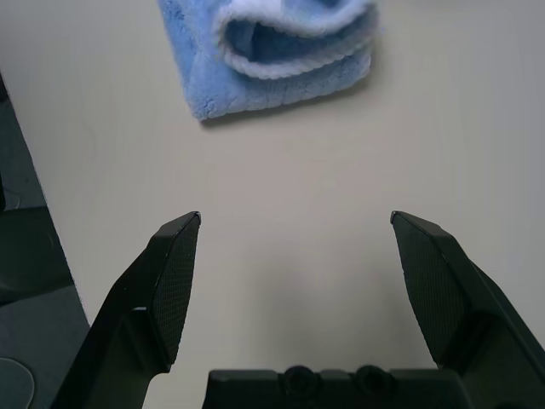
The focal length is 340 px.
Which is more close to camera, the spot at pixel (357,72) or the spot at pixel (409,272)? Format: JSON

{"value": "spot at pixel (409,272)"}

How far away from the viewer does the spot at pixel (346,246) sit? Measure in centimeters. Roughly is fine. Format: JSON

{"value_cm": 22}

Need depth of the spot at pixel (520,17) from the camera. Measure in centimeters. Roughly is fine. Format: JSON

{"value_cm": 24}

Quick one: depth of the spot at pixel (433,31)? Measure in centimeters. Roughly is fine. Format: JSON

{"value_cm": 24}

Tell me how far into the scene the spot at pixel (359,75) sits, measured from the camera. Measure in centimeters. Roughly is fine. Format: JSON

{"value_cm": 22}

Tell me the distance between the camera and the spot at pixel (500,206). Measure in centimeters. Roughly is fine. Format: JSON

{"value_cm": 23}

